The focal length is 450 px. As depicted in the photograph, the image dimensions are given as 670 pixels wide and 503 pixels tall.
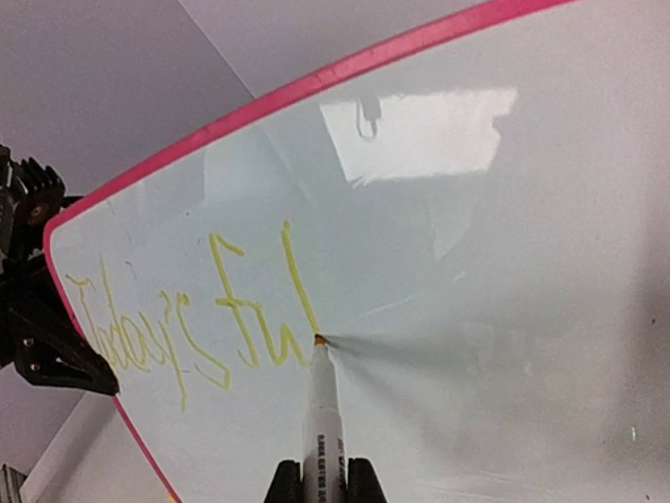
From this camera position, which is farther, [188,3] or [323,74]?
[188,3]

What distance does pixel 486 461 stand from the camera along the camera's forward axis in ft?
0.436

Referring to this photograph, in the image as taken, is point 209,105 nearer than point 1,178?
No

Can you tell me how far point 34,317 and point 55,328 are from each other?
0.60 inches

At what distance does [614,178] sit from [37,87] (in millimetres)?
680

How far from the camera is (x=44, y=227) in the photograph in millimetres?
218

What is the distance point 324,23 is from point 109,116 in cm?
34.3

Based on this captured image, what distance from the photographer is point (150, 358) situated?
19.5cm

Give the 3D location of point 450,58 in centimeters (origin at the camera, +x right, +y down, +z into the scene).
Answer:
(2.6, -4.4, 9.5)

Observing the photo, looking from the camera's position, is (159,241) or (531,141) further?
(159,241)

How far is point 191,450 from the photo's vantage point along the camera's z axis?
0.684ft

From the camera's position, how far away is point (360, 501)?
7.5 centimetres

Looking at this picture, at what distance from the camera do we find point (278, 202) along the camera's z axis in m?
0.131

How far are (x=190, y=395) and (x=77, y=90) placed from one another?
0.566 metres

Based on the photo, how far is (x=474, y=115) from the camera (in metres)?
0.098

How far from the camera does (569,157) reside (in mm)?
92

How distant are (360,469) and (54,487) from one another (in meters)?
0.632

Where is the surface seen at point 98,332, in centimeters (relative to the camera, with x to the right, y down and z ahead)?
(-12.4, 4.3, 21.3)

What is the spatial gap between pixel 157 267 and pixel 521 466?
15.0 cm

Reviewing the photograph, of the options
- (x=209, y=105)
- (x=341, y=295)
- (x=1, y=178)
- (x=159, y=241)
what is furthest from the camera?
(x=209, y=105)

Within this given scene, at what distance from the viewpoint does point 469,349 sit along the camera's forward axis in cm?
12.1

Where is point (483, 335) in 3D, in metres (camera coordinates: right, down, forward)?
(0.040, 0.023, 0.118)

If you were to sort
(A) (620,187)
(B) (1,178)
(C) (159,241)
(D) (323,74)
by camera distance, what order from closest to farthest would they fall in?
(A) (620,187)
(D) (323,74)
(C) (159,241)
(B) (1,178)
